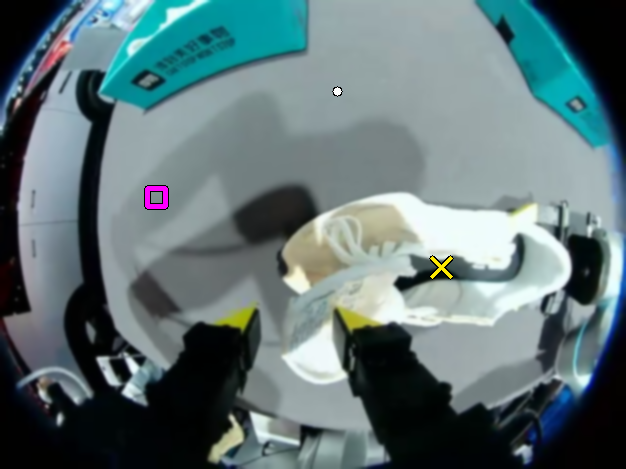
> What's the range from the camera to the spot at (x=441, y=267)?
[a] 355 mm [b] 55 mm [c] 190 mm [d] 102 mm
c
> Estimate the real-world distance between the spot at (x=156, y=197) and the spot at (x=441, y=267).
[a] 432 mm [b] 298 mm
a
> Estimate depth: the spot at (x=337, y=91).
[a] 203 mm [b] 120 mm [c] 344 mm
a
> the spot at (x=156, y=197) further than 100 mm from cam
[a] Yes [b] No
a
